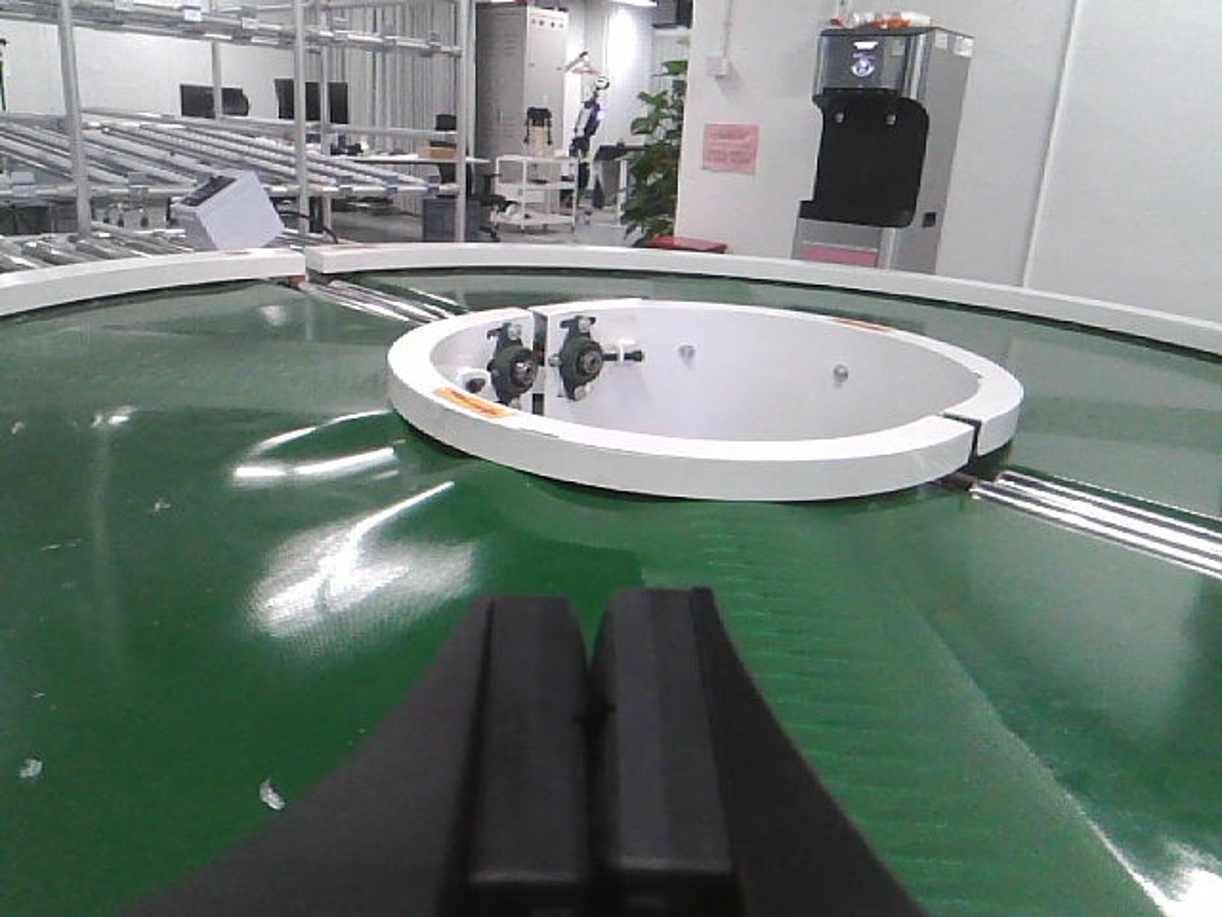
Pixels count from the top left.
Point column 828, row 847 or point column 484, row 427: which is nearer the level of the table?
point column 484, row 427
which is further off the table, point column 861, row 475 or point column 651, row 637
point column 651, row 637
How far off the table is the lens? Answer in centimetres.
24.7
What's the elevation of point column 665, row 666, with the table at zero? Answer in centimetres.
19.2
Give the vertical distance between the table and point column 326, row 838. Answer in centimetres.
19.0
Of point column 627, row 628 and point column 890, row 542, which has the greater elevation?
point column 627, row 628
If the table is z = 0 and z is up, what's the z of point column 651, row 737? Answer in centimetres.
19.1
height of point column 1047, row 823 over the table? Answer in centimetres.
0.0
